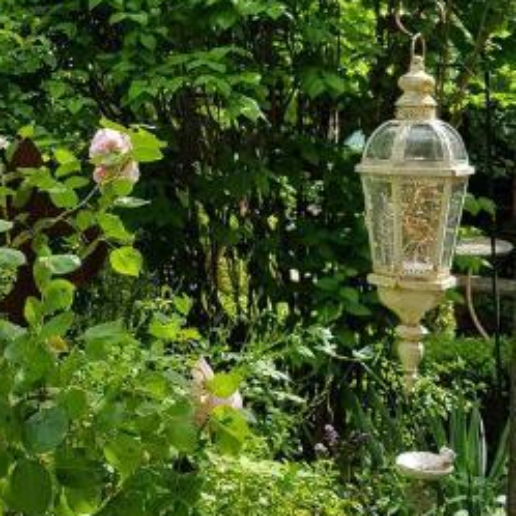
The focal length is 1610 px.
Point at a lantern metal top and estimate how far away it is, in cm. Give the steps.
Position in the image: (415, 133)
Opposite edges: (415, 175), (417, 40)
Span in pixels = √((417 − 415)² + (175 − 40)²) = 135 px
Real span ≈ 15.9 cm
Distance from the camera = focal length × real span ÷ span in pixels = 1610 × 15.9 ÷ 135 = 189.6 cm
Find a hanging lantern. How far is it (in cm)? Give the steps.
Position in the image: (413, 208)
Opposite edges: (409, 386), (417, 38)
Span in pixels = √((417 − 409)² + (386 − 38)²) = 348 px
Real span ≈ 41.4 cm
Distance from the camera = focal length × real span ÷ span in pixels = 1610 × 41.4 ÷ 348 = 191.5 cm
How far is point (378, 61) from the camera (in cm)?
277.3
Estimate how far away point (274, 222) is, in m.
2.81
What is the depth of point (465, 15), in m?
2.77
